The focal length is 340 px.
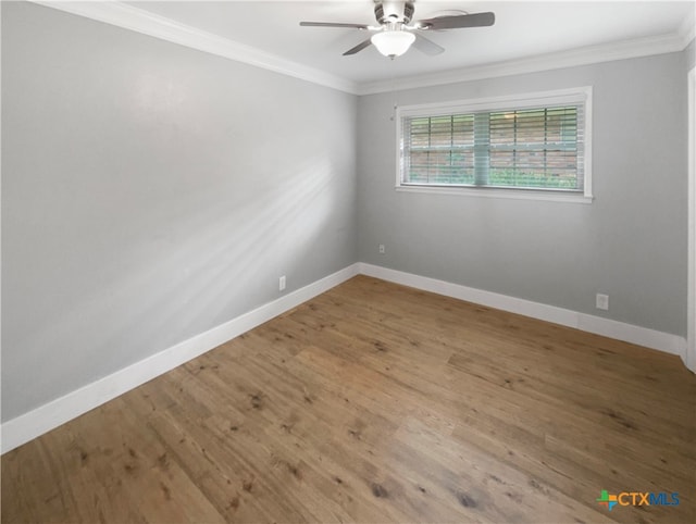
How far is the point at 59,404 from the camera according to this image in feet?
6.52

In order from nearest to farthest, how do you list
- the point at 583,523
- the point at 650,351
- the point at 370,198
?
the point at 583,523
the point at 650,351
the point at 370,198

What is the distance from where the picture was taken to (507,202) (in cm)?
337

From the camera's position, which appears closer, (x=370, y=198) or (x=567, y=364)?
(x=567, y=364)

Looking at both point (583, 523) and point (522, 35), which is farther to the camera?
point (522, 35)

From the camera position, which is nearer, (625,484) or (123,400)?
(625,484)

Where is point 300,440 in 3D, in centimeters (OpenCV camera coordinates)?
(-26, 98, 187)

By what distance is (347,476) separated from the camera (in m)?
1.65

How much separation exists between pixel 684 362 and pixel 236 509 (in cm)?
319

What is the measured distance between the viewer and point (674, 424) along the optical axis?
6.41 ft

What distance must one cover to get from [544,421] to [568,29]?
2.60m

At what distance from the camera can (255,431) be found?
194 centimetres

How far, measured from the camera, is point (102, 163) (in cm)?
206

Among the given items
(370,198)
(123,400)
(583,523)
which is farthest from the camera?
(370,198)

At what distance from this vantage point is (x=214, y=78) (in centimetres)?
259

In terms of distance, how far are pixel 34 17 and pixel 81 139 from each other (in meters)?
0.59

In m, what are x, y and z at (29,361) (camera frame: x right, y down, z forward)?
(-1.74, 0.54, 1.87)

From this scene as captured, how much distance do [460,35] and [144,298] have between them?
9.52 ft

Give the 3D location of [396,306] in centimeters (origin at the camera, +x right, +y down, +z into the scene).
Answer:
(52, 47, 365)

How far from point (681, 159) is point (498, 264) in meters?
1.55

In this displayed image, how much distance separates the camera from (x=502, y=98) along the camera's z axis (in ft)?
10.6

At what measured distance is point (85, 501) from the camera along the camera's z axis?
5.04 feet

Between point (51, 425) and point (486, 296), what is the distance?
3622 mm
